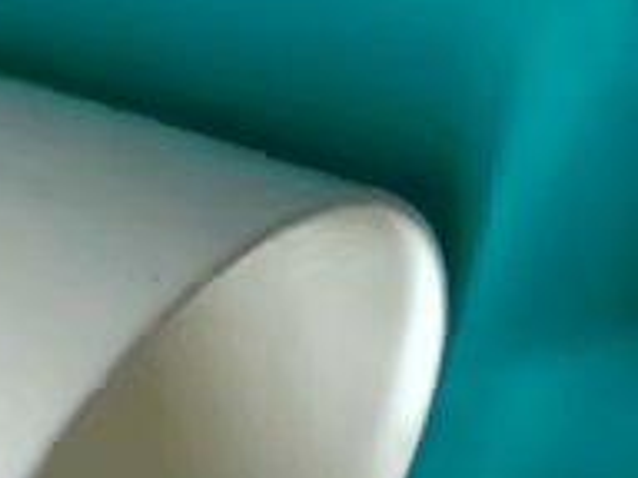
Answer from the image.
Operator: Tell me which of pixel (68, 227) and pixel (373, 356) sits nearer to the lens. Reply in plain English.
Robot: Comparing pixel (68, 227) and pixel (373, 356), the smaller distance from the camera belongs to pixel (68, 227).
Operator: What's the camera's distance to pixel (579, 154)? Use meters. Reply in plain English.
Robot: From the lens, pixel (579, 154) is about 0.114 m away.
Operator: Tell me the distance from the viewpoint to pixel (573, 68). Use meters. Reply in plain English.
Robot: Measured from the camera, pixel (573, 68) is 0.111 m away.
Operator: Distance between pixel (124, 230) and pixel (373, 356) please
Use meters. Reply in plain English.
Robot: Pixel (124, 230) and pixel (373, 356) are 0.043 m apart.
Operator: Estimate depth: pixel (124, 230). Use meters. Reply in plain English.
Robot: The photo places pixel (124, 230) at a depth of 0.090 m.
